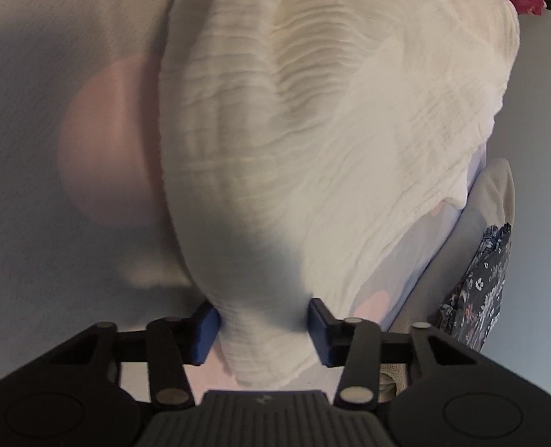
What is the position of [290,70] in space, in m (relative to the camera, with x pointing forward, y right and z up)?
(0.119, 0.007, 0.063)

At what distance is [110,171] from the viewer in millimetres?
111

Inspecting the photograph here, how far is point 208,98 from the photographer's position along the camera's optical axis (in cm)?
10.3

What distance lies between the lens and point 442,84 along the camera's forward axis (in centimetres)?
22.8

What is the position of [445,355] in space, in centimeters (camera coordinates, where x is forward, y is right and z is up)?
(7.5, 4.9, -3.7)

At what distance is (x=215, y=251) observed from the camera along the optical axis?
4.86 inches

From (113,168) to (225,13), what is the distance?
74 millimetres

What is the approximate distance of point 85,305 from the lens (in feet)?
0.372

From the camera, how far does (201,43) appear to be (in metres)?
0.098

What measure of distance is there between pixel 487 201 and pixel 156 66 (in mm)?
554

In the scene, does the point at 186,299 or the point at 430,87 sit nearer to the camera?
the point at 186,299

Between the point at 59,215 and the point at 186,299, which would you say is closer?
the point at 59,215

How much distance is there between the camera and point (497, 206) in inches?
19.34

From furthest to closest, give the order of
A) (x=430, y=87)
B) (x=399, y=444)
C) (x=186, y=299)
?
(x=430, y=87)
(x=186, y=299)
(x=399, y=444)

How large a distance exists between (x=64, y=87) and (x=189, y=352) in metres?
0.105

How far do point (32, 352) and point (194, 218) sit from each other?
0.315 feet

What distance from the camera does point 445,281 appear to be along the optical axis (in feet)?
1.143
